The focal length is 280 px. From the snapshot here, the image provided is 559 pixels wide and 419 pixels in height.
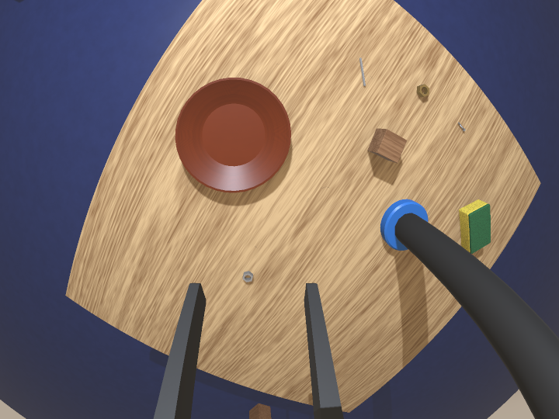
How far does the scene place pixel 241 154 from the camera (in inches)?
15.60

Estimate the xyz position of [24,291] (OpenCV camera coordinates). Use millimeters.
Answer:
(-1620, 520, 1175)

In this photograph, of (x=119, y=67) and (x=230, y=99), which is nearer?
(x=230, y=99)

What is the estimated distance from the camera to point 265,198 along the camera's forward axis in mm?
423

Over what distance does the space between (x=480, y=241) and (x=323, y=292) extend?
0.332m

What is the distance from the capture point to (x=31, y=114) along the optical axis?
90.3 cm

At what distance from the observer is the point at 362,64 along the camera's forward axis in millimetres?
368

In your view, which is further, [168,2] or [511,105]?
[511,105]

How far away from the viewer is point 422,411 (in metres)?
1.869

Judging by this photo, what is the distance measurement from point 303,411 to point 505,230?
1847 millimetres

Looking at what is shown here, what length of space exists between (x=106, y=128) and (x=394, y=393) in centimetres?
249.4

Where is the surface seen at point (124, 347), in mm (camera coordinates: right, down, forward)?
(-923, 821, 1331)

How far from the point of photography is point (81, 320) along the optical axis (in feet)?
4.127

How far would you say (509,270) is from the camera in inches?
56.19

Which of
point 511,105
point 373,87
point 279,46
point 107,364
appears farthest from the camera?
point 107,364

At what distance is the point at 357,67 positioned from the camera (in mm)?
373

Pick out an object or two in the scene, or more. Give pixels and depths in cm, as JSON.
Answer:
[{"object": "plate", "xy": [233, 135], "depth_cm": 38.7}, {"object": "block", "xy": [387, 145], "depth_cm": 37.4}, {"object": "nut", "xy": [248, 274], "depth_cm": 45.1}, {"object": "sponge", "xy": [475, 226], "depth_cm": 43.5}]

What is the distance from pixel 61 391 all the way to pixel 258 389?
7.653 ft
